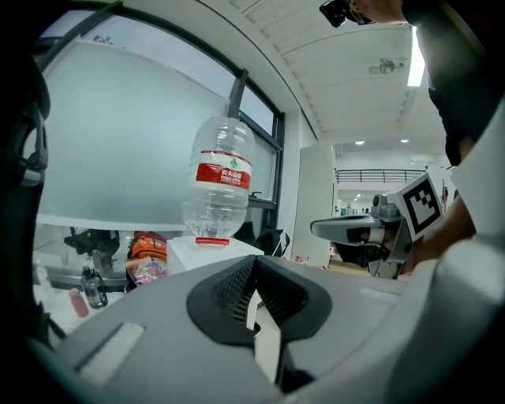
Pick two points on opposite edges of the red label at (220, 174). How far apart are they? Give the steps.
Actual size ≈ 17.2 cm
Opposite edges: (197, 171), (250, 180)
Apparent size = √((250 - 197)² + (180 - 171)²) = 54 px
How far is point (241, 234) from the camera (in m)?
1.343
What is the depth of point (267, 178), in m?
1.432
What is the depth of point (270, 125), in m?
1.484
